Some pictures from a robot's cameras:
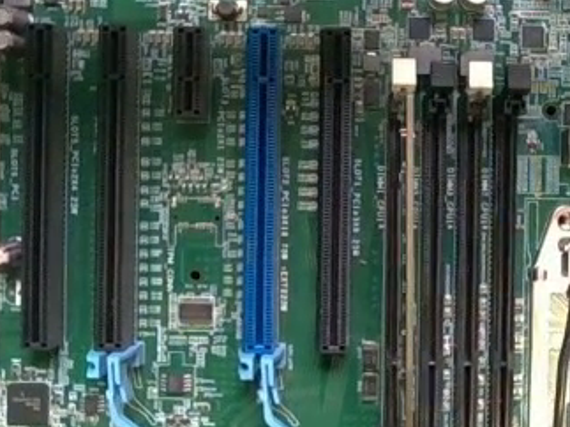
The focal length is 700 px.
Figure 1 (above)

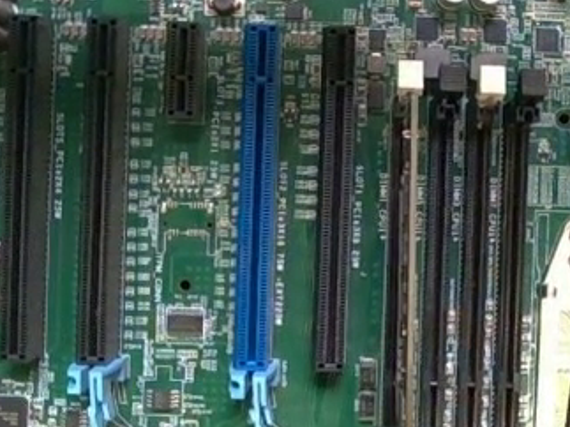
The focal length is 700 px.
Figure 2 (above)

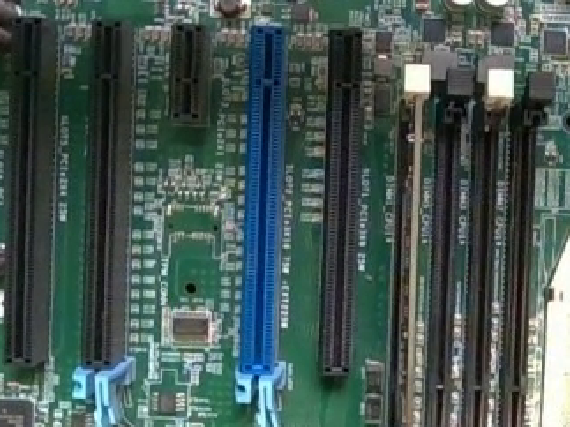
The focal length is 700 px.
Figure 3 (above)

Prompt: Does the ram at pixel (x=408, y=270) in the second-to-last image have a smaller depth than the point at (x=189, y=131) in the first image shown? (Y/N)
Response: Y

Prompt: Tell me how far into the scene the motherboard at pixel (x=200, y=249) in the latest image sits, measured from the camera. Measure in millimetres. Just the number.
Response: 194

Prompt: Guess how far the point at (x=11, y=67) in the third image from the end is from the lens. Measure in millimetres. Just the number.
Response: 208

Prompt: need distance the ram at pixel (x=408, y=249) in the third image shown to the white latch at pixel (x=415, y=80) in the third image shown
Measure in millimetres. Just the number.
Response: 46

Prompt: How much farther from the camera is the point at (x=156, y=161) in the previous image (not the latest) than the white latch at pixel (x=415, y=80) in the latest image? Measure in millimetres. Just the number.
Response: 26

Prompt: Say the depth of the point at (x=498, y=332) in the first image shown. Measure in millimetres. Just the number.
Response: 197

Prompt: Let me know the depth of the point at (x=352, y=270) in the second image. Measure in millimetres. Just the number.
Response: 193

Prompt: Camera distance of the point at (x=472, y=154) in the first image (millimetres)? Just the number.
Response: 196

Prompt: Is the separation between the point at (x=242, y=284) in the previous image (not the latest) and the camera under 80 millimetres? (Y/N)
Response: N

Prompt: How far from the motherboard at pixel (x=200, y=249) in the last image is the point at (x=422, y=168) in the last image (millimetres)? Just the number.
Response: 65

